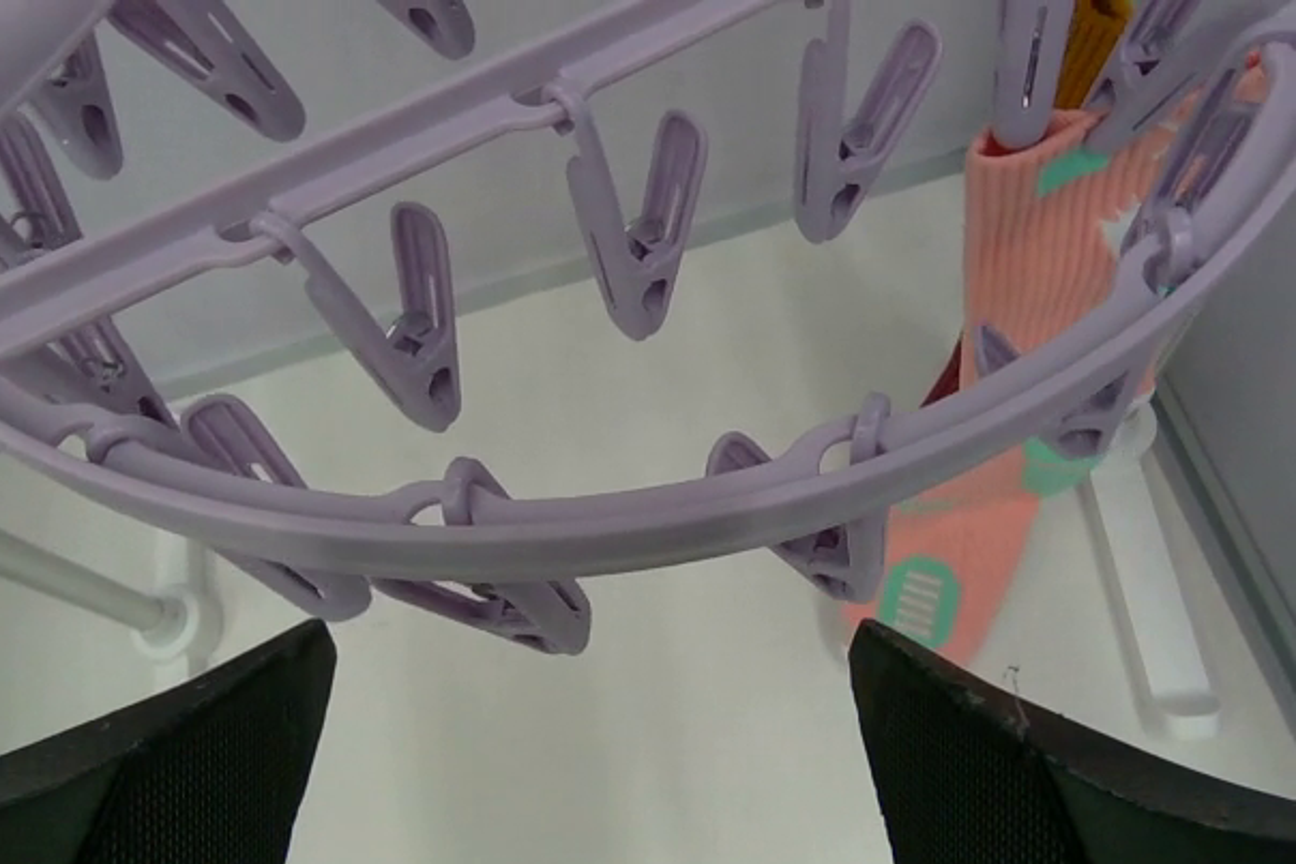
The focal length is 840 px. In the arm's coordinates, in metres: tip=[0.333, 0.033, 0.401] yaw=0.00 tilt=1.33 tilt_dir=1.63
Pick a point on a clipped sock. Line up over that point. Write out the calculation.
Clipped sock: at (1039, 279)
Where the gripper would land: (588, 635)
Error right in the image ≈ 0.129 m
Error up in the image ≈ 0.149 m
Image right, in the arm's axes = (cos(yaw), sin(yaw)) = (cos(0.00), sin(0.00)) = (1.000, 0.000)
Image up, in the arm's axes = (-sin(yaw), cos(yaw)) = (0.000, 1.000)
Move = error right · image right + error up · image up = 0.129 · (1.000, 0.000) + 0.149 · (0.000, 1.000) = (0.129, 0.149) m
New position = tip + move = (0.333, 0.033) + (0.129, 0.149) = (0.462, 0.182) m
Distance to move = √(0.129² + 0.149²) = 0.197 m
Already lined up (within 0.02 m)? 0.197 ≥ 0.02, so no
